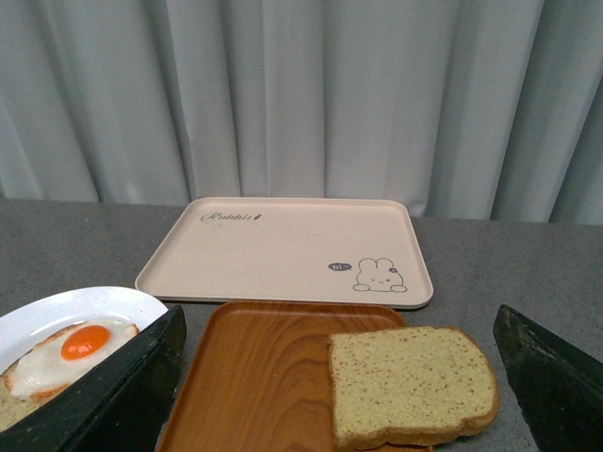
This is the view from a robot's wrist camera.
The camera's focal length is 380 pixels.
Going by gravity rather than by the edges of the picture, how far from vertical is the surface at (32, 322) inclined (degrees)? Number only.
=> 49
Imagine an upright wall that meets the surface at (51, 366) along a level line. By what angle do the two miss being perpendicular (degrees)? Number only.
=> 14
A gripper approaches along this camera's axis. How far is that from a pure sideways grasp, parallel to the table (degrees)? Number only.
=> 31
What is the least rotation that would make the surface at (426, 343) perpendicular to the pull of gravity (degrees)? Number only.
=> 8
